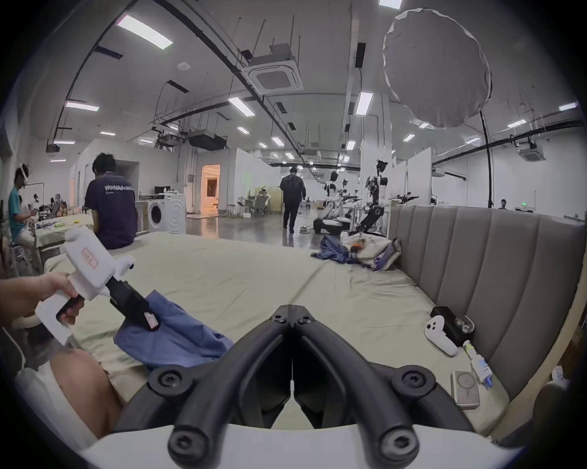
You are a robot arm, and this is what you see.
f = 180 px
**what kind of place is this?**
it's a large open indoor room with strip lights, a shiny floor and a bed set up in the foreground.

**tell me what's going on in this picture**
someone holds a white and black gripper over a blue cloth on a pale bed, while other people sit, stand and walk around the big room behind.

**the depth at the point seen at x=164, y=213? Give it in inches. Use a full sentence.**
The z-distance from the camera to the point seen at x=164, y=213 is 102.6 inches.

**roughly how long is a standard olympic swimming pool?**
50 metres

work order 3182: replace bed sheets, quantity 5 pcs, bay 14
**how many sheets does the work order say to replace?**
5 pcs

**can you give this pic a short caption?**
a hand-held gripper picks at a blue cloth on a bed in a big, busy workspace.

